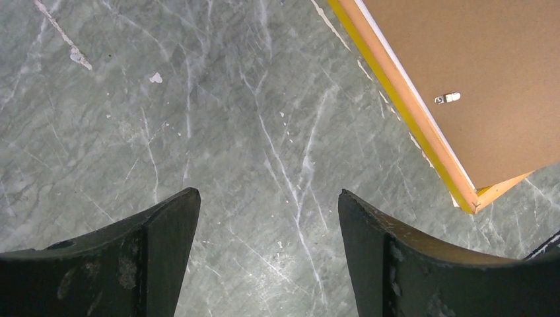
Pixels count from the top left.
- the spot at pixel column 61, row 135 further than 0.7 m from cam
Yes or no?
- No
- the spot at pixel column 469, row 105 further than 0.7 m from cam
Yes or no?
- No
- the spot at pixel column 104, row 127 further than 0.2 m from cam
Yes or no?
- Yes
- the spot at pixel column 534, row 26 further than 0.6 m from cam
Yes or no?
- No
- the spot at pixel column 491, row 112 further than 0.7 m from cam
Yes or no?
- No
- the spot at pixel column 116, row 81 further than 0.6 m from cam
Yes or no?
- No
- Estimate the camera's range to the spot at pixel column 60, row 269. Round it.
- 0.06 m
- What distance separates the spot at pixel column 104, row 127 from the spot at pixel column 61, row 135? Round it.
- 0.04 m
